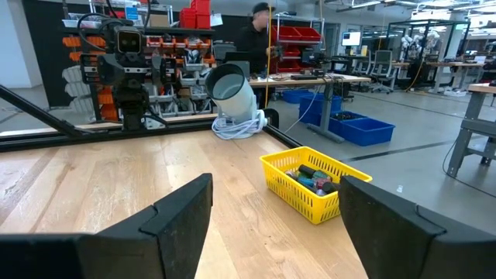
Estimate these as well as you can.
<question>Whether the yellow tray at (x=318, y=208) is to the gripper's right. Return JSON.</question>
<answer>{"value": true}</answer>
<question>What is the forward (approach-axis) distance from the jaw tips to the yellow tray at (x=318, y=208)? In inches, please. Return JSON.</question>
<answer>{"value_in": 7.6}</answer>
